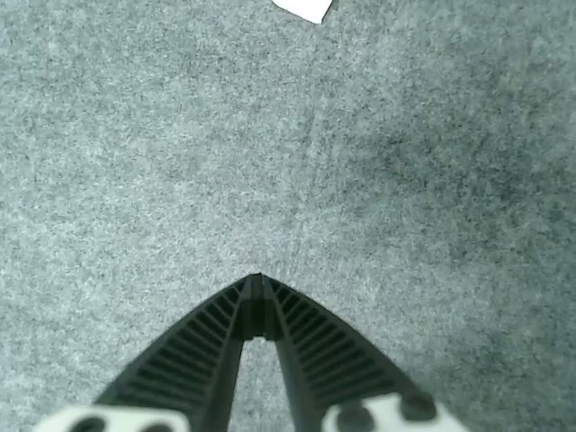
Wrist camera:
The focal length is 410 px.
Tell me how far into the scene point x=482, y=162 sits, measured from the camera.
198 mm

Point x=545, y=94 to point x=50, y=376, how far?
299 mm

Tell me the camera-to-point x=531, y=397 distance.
210 mm

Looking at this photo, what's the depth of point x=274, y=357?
218 mm

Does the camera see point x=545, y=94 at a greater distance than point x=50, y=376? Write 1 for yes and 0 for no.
0

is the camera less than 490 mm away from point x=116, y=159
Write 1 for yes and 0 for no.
1

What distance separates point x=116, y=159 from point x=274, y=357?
134 mm

